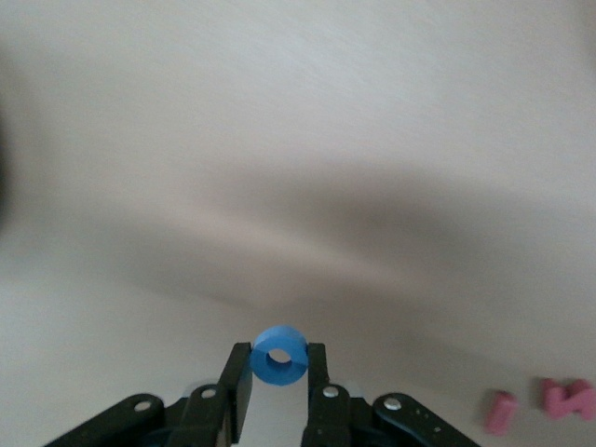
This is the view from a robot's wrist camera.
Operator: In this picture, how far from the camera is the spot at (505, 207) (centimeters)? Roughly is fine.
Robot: It's 19cm away.
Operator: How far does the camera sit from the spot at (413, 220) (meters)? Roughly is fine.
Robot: Estimated at 0.20m.
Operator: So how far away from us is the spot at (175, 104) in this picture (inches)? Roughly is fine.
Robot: Maybe 8in.
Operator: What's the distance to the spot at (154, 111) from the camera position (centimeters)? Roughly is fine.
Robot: Around 20cm.
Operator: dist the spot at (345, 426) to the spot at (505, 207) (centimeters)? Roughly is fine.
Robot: Around 15cm.
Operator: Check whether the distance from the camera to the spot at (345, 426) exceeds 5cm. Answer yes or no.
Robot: yes
